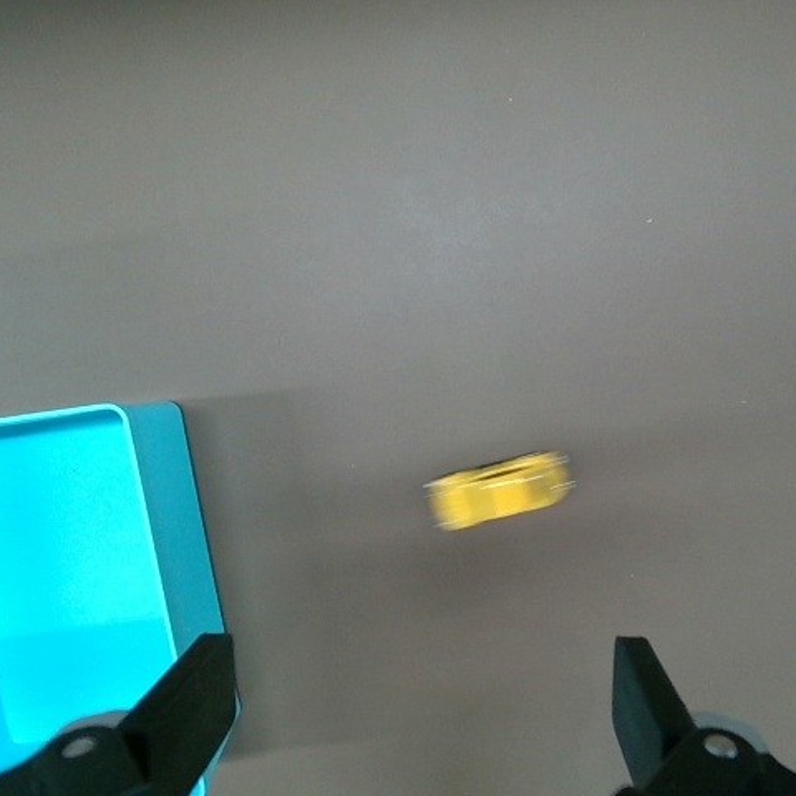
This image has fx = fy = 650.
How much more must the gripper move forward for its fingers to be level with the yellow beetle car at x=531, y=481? The yellow beetle car at x=531, y=481 is 37.6cm ahead.
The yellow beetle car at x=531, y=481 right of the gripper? yes
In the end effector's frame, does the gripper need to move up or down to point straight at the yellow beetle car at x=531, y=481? Shift down.
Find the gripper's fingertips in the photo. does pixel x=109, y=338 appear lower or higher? Pixel x=109, y=338 is higher in the photo.
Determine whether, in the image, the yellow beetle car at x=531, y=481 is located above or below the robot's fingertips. In the image, the yellow beetle car at x=531, y=481 is above the robot's fingertips.
